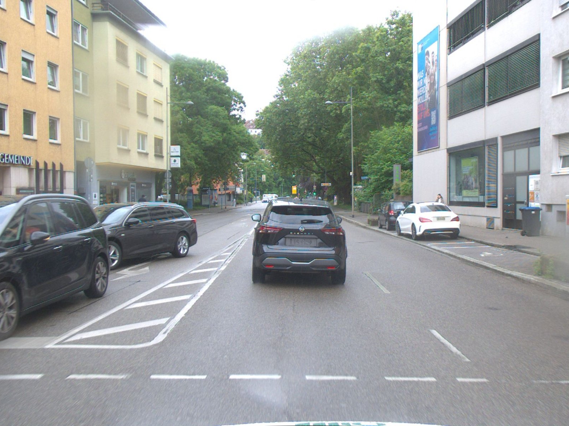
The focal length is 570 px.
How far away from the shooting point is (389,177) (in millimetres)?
48738

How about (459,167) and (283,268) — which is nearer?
(283,268)

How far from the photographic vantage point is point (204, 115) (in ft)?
232

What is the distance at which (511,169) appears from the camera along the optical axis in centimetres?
2458

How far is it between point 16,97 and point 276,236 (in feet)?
80.3

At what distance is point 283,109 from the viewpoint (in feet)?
230

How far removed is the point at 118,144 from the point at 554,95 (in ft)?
95.7

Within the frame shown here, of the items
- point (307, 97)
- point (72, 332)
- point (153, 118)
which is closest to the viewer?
point (72, 332)

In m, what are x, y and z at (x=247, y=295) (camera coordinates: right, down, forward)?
(-0.67, 1.43, 10.51)

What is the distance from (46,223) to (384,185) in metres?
43.8

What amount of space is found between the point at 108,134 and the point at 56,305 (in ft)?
106

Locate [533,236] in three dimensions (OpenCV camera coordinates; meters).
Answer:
(9.10, 0.84, 20.63)

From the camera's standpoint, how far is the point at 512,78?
24.2 meters

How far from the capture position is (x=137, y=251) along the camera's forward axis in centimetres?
1385

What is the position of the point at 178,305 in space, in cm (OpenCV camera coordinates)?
(-172, 144, 943)

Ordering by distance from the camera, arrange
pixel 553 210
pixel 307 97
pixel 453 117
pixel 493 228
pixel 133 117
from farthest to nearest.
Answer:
pixel 307 97 → pixel 133 117 → pixel 453 117 → pixel 493 228 → pixel 553 210

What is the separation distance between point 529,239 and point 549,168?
2849 millimetres

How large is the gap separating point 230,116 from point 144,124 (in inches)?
1192

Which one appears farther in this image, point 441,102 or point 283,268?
point 441,102

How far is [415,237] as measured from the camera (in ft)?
74.2

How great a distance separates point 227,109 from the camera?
72.2m

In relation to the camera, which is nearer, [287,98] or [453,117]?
[453,117]

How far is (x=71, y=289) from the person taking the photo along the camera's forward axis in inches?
325
